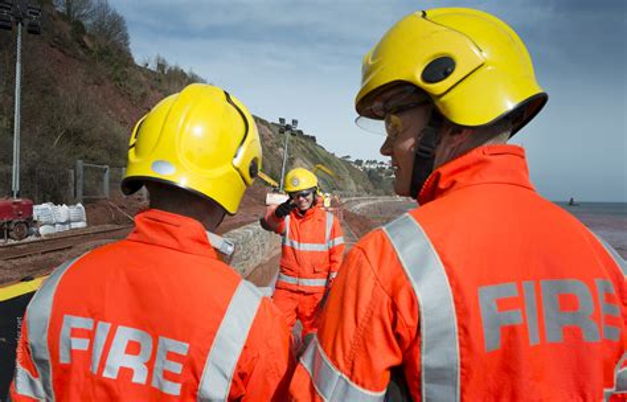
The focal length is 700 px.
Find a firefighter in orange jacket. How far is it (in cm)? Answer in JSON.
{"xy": [304, 250], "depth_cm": 465.6}
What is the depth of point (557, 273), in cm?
219.7
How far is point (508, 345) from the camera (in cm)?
216.1
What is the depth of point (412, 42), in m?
2.360
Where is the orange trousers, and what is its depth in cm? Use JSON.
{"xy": [299, 308], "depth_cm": 458.6}
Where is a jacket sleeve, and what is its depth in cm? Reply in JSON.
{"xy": [335, 250], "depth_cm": 471.3}
